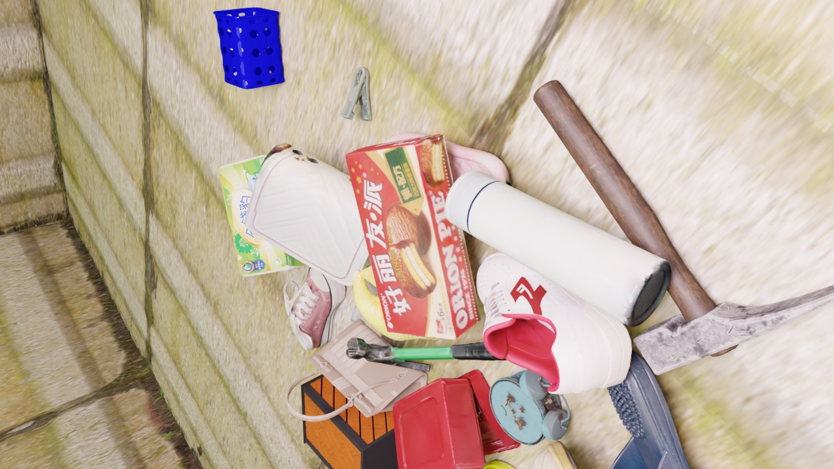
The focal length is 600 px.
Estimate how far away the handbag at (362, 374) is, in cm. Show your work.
Edge pixels: (295, 417), (387, 343)
Real size across the line of sight ≈ 18.8 cm
Apparent size = √((387 - 295)² + (417 - 343)²) = 118 px
Distance = focal length × real size / apparent size = 600 × 18.8 / 118 = 95.6 cm
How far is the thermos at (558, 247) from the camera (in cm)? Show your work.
Edge pixels: (447, 194), (661, 300)
Real size across the line of sight ≈ 23.4 cm
Apparent size = √((661 - 447)² + (300 - 194)²) = 239 px
Distance = focal length × real size / apparent size = 600 × 23.4 / 239 = 58.7 cm
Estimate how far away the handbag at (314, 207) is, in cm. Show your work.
Edge pixels: (251, 195), (367, 259)
Real size across the line of sight ≈ 19.6 cm
Apparent size = √((367 - 251)² + (259 - 195)²) = 132 px
Distance = focal length × real size / apparent size = 600 × 19.6 / 132 = 89.1 cm
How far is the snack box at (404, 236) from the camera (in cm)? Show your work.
Edge pixels: (393, 142), (434, 337)
Real size across the line of sight ≈ 24.1 cm
Apparent size = √((434 - 393)² + (337 - 142)²) = 199 px
Distance = focal length × real size / apparent size = 600 × 24.1 / 199 = 72.7 cm
